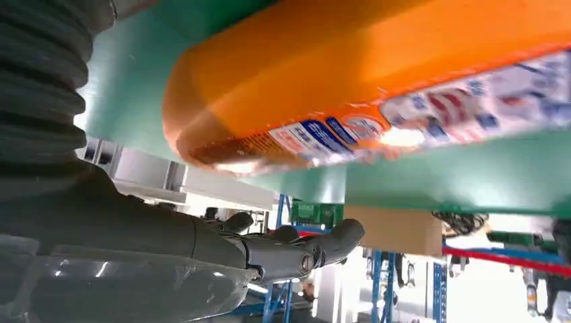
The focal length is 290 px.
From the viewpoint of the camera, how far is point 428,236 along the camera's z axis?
69.1 cm

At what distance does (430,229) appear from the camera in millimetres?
694

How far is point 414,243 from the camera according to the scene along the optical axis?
27.44 inches

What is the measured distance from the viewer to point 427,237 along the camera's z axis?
2.260 ft
